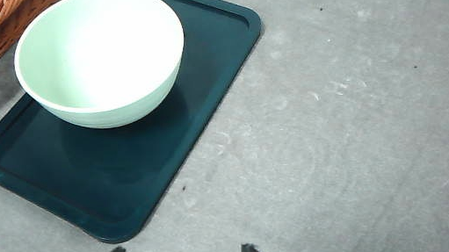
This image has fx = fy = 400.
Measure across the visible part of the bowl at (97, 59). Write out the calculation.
Physical size: about 13.0 cm
Opposite edges: (18, 41), (177, 70)
Size in the image = sqrt((177 - 18)^2 + (70 - 41)^2) = 162 px
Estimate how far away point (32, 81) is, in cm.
30.9
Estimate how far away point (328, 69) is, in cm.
36.6
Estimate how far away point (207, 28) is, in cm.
39.6
